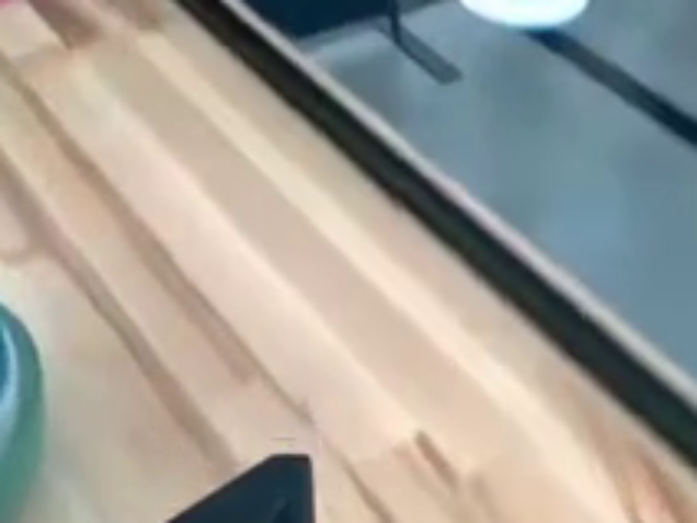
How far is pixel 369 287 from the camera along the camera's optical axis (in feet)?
2.08

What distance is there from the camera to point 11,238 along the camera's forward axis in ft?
2.25

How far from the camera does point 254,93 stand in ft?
2.57

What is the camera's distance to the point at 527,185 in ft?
6.17

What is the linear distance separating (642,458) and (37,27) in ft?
1.91

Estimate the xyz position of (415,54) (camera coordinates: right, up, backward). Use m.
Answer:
(0.143, 0.417, -2.193)

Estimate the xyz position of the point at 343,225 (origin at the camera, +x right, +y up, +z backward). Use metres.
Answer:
(-0.001, 0.022, -0.677)

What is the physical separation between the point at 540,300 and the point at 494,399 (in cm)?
7.3

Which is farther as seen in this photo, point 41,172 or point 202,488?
point 41,172

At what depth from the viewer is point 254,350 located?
0.61m

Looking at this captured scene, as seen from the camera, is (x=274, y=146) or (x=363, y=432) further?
(x=274, y=146)

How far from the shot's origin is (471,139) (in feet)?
6.50

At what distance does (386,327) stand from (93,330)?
167 millimetres

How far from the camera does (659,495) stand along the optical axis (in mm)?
517

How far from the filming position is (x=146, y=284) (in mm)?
650

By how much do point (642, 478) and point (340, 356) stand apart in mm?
178

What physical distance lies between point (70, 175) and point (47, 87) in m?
0.11

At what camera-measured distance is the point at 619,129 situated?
198.4 centimetres

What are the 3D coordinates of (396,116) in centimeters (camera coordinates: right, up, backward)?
(9.6, 27.1, -204.1)

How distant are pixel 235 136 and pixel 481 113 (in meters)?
1.34

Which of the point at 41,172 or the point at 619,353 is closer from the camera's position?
the point at 619,353
